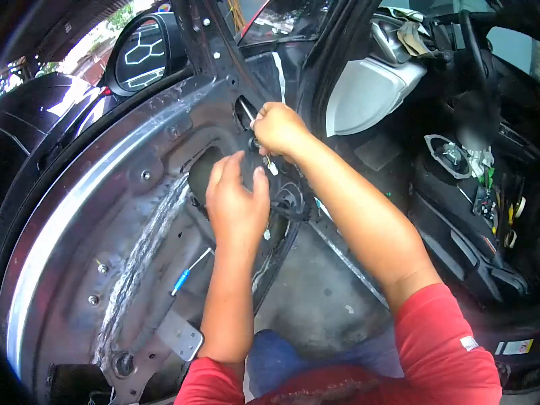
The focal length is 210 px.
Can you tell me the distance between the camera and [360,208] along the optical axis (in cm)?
26.1

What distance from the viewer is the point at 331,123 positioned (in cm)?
65.1

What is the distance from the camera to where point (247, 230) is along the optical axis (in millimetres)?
272

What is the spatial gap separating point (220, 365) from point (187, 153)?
1.108ft

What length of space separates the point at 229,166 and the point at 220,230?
9.2cm

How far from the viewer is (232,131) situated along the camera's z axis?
0.347 meters

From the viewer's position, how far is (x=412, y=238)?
0.236m

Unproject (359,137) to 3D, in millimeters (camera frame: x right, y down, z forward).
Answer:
(499, -373, 1057)

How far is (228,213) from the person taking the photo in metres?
0.271

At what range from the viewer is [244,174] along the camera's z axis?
0.400 meters

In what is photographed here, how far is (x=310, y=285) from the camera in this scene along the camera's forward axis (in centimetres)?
104.1

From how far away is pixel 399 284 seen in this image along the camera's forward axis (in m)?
0.238

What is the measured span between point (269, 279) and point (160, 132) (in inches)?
21.89

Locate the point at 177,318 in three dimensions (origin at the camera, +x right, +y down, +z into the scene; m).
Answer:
(-0.175, 0.211, 0.312)

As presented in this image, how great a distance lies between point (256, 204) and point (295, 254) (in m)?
0.916

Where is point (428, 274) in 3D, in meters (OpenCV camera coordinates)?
(0.213, 0.099, 0.208)
